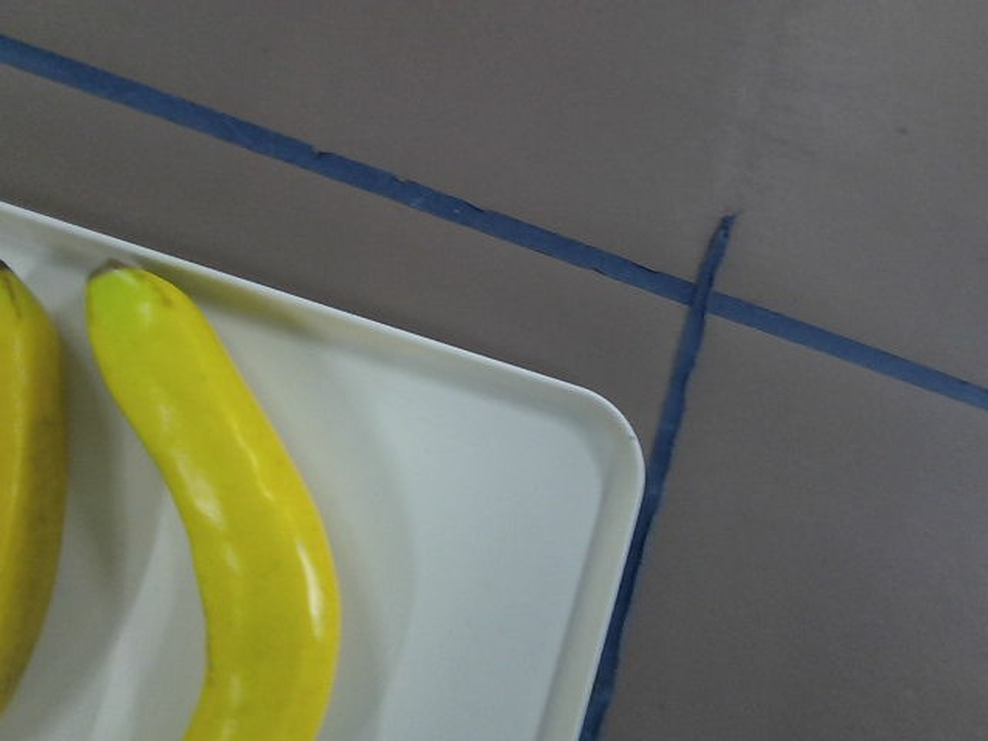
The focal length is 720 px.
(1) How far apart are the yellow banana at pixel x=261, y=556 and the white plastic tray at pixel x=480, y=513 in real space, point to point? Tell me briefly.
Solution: I get 8.2 cm.
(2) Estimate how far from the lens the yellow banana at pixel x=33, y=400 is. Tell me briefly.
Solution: 20.7 cm, roughly.
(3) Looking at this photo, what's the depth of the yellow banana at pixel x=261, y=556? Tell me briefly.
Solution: Approximately 21.2 cm.
